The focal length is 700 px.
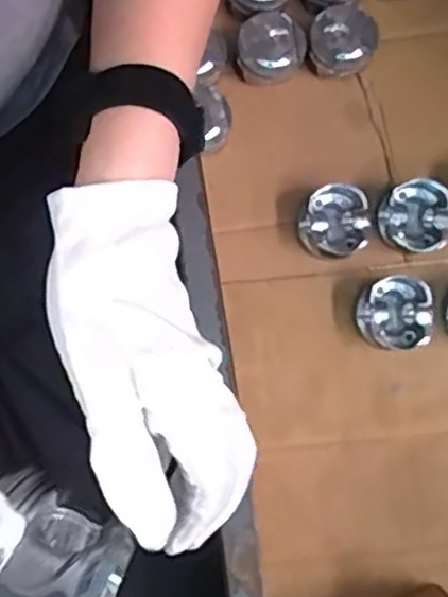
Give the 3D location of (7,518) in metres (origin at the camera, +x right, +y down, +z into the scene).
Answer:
(-0.080, 0.080, 0.263)

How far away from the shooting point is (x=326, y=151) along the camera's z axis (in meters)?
0.889

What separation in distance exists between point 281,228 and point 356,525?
0.360 m

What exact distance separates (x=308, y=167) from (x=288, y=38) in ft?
0.533

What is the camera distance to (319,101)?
0.897 m

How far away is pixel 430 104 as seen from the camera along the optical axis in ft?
3.279

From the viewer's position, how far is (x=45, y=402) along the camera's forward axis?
0.464m

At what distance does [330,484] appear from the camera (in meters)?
0.908

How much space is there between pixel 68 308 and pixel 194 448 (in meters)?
0.080

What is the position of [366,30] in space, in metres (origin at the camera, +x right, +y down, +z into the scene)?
(0.178, -0.338, 0.865)

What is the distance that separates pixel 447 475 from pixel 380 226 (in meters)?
0.303

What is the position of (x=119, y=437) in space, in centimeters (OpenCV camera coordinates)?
(-4.2, 5.4, 28.2)

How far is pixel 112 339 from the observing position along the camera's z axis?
0.271 metres

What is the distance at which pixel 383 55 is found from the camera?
1.020m

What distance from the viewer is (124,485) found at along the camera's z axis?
0.940 ft

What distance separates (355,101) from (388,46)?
0.178 m

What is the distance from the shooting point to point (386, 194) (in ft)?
2.848

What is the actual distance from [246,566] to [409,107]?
794mm
